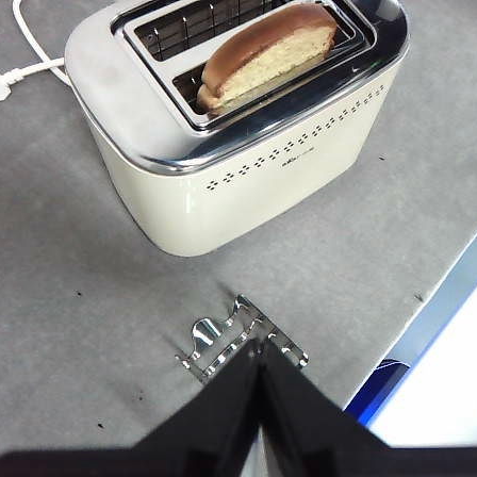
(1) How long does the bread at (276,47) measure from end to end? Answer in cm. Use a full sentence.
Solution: The actual length of the bread at (276,47) is close to 9.8 centimeters.
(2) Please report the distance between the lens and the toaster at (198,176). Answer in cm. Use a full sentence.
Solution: Seen from the camera, the toaster at (198,176) lies at a depth of 32.1 centimeters.
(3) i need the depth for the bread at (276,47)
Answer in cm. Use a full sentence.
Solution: The bread at (276,47) appears at a camera distance of 30.7 centimeters.
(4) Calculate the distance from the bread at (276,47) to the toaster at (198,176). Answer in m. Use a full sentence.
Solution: Going straight from the bread at (276,47) to the toaster at (198,176) covers 0.095 meters.
